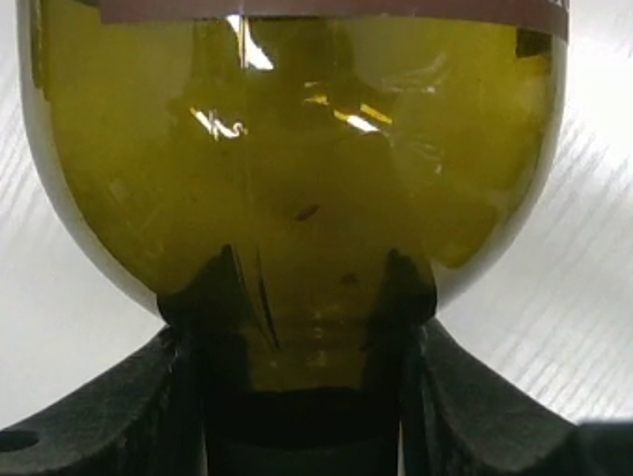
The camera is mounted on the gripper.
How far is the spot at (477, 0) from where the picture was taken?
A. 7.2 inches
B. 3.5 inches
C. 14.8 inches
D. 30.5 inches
B. 3.5 inches
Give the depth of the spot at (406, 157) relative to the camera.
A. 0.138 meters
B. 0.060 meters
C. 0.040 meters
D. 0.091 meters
D. 0.091 meters
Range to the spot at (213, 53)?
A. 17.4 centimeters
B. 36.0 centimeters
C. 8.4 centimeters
C. 8.4 centimeters
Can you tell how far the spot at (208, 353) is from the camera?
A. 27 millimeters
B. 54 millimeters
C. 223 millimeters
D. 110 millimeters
D. 110 millimeters
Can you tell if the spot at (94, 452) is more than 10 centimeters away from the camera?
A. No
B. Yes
A. No
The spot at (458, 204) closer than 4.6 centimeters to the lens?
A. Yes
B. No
B. No
